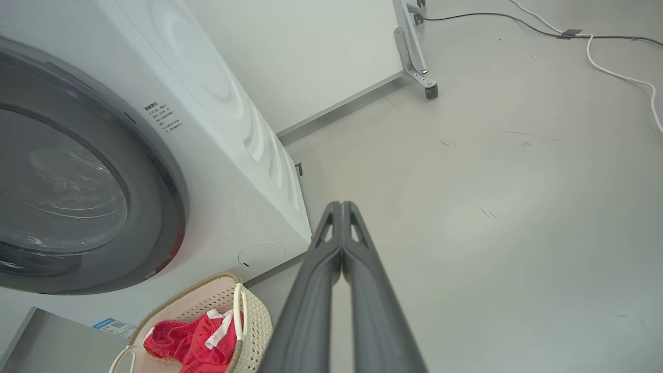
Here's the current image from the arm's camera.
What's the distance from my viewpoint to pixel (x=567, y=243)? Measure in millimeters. Estimated at 407 mm.
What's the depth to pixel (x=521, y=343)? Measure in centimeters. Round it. It's about 35 cm away.
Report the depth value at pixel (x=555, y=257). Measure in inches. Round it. About 16 in from the camera.
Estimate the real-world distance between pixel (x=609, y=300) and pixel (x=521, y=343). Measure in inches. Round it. roughly 5 in
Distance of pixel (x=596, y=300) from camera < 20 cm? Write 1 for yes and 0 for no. 0
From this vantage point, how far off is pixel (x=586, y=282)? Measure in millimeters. It's about 362 mm away.
